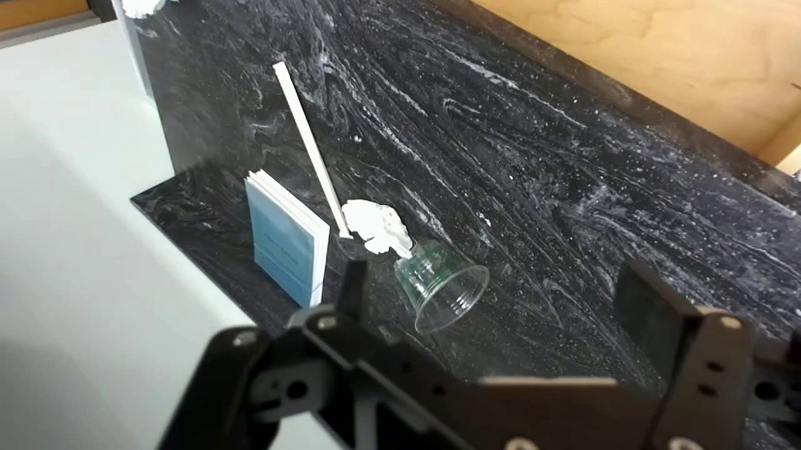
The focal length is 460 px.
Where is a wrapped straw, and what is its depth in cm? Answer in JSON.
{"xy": [310, 147], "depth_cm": 58.5}
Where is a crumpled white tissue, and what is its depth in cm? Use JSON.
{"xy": [377, 225], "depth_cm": 53.8}
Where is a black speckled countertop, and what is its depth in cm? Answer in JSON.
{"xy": [532, 156], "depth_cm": 38.8}
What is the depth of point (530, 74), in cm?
36.0
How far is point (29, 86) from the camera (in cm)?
109.9
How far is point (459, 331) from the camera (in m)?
0.60
